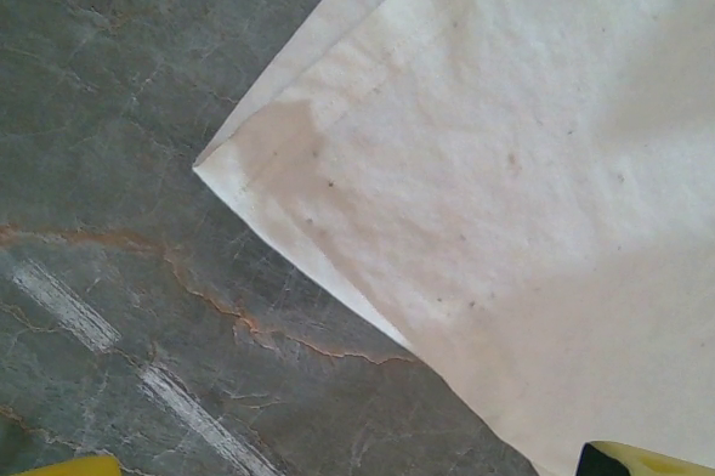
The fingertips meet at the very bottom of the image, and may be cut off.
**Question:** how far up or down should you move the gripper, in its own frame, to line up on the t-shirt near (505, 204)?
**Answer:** The gripper should go 0.021 meters up.

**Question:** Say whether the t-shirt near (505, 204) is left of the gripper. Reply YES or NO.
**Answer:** NO

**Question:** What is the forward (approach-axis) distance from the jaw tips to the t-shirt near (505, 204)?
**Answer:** 0.113 meters in the pointing direction.

